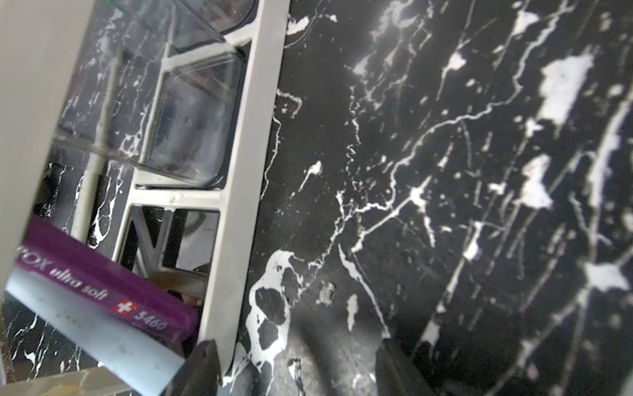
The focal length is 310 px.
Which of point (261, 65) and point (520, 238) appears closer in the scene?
point (520, 238)

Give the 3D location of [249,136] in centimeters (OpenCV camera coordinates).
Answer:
(-3.0, -2.6, 13.5)

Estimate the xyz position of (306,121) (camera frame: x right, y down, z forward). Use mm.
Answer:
(-5, -32, 136)

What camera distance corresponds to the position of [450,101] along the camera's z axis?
0.107 metres

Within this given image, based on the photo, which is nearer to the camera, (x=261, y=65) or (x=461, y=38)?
(x=461, y=38)

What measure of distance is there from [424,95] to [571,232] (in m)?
0.057

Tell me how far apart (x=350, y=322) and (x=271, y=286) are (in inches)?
1.43

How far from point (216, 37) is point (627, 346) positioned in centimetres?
17.2

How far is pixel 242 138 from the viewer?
13.2cm

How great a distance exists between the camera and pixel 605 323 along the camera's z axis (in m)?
0.080

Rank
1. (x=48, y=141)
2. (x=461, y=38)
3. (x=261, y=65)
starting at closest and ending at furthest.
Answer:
(x=48, y=141)
(x=461, y=38)
(x=261, y=65)

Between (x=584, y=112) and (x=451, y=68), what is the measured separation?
3.9cm

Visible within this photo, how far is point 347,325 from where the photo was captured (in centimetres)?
11.0

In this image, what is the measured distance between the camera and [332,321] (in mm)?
113

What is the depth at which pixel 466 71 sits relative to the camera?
0.107 meters

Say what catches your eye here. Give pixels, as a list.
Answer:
- pale blue handle (137,354)

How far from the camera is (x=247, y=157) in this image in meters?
0.135

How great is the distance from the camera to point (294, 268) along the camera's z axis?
0.125 metres
